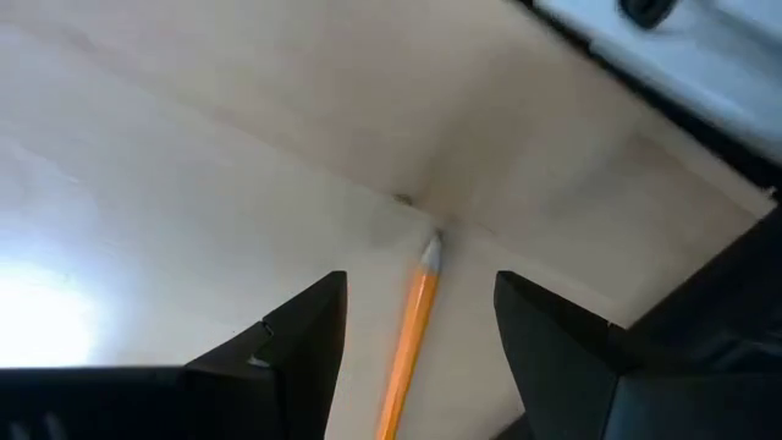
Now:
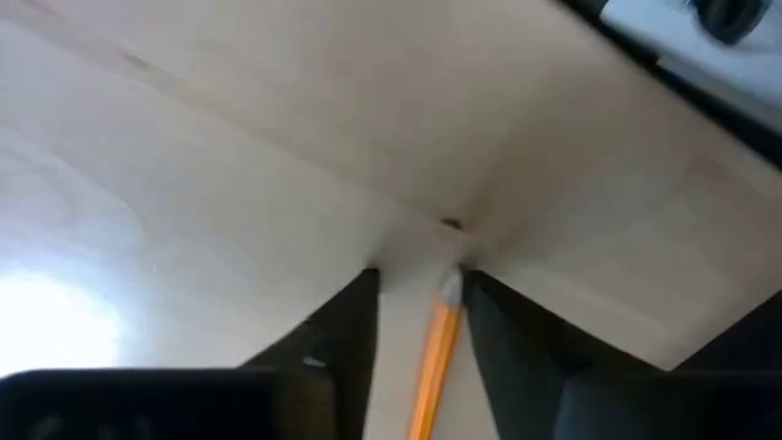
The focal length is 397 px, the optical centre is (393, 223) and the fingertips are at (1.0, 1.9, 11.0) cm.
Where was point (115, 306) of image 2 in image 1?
[76, 285]
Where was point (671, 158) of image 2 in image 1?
[607, 133]
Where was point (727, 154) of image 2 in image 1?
[656, 130]
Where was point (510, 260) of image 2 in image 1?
[460, 233]
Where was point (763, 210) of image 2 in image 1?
[691, 182]
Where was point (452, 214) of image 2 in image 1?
[404, 191]
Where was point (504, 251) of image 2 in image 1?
[453, 224]
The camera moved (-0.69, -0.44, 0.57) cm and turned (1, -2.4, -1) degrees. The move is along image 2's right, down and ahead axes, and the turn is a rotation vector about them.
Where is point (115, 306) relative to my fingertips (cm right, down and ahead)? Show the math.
Match in image 1: (76, 285)
Lens distortion: small
Without the rotation = (76, 285) rotated by (-1, 2.4, 1) degrees = (101, 285)
Parallax in y = 285 − 306 = -21 px
Pixels from centre = 285 − 223 = 62 px
Depth = (focal length × move down − pixels from centre × move ahead) ÷ parallax = (397 × (-0.44) − 62 × 0.57) ÷ (-21) = (-174.68 − 35.34) ÷ (-21) = -210.02 ÷ (-21) = 10.0 cm
Right of the camera = (x − centre x) × depth ÷ focal length = (115 − 393) × 10.0 ÷ 397 = -7.0 cm
Down from the camera = (y − centre y) × depth ÷ focal length = (306 − 223) × 10.0 ÷ 397 = 2.1 cm
Offset = (right, down, depth) − fingertips = (-7.0, 2.1, 10.0) − (1.0, 1.9, 11.0) = (-8.0, 0.2, -1.0) cm
Would the fingertips close on that exact spot? no
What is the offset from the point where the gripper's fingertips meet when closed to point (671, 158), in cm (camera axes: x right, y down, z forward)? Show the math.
Match in image 1: (607, 133)
Lens distortion: small
Without the rotation = (607, 133) rotated by (-1, 2.4, 1) degrees = (630, 142)
Parallax in x = 630 − 671 = -41 px
Pixels from centre = 630 − 393 = 237 px
Depth = (focal length × move right − pixels from centre × move ahead) ÷ parallax = (397 × (-0.69) − 237 × 0.57) ÷ (-41) = (-273.93 − 135.09) ÷ (-41) = -409.02 ÷ (-41) = 10.0 cm
Right of the camera = (x − centre x) × depth ÷ focal length = (671 − 393) × 10.0 ÷ 397 = 7.0 cm
Down from the camera = (y − centre y) × depth ÷ focal length = (158 − 223) × 10.0 ÷ 397 = -1.6 cm
Offset = (right, down, depth) − fingertips = (7.0, -1.6, 10.0) − (1.0, 1.9, 11.0) = (6.0, -3.5, -1.0) cm
Would the fingertips close on that exact spot? no
